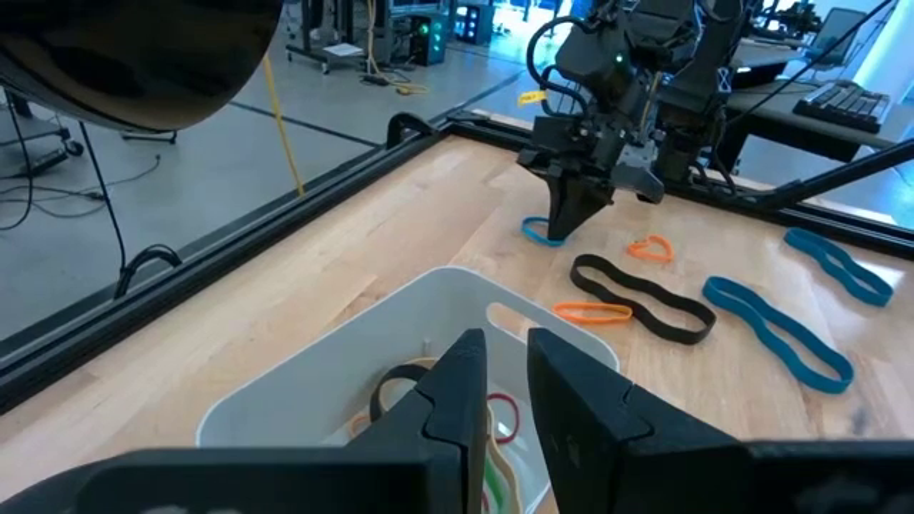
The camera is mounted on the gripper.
Horizontal alignment with the light grey bin located at <293, 409> requires moving which way, left or right? Tell me briefly.
Pretty sure it's left.
Ignoring left-right and up-down, how far ahead of the fingers along the gripper's pointing direction is the light grey bin located at <293, 409> in mm? Tell me briefly.
112 mm forward.
In the gripper frame, how far must I translate up or down so I'm aligned with the light grey bin located at <293, 409> in mm? Tell me briefly.
106 mm down in the tool frame.
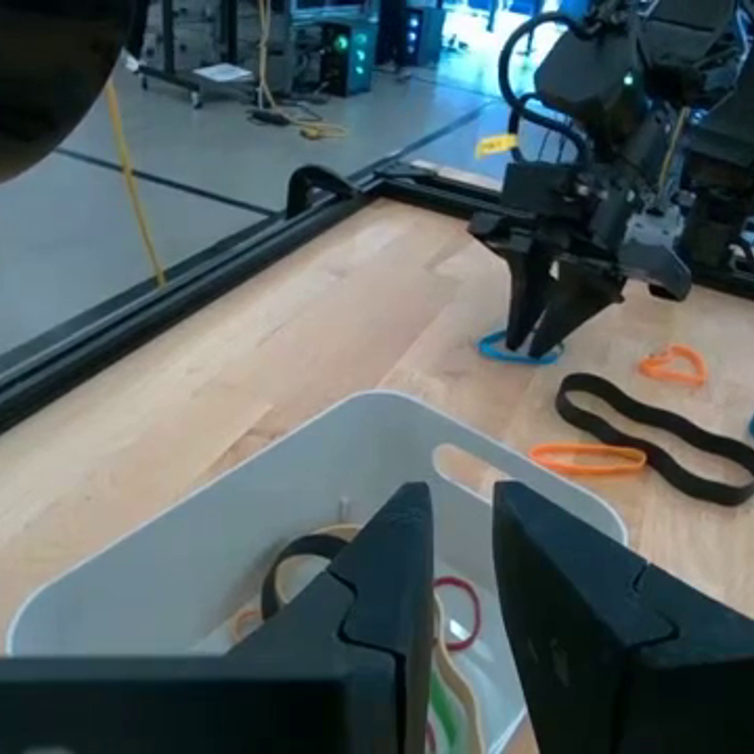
Horizontal alignment with the light grey bin located at <149, 597> requires moving which way, left or right? Tell me briefly.
Pretty sure it's left.
Ignoring left-right and up-down, how far ahead of the fingers along the gripper's pointing direction is the light grey bin located at <149, 597> in mm? Tell me briefly.
112 mm forward.
In the gripper frame, how far must I translate up or down so I'm aligned with the light grey bin located at <149, 597> in mm? Tell me briefly.
105 mm down in the tool frame.
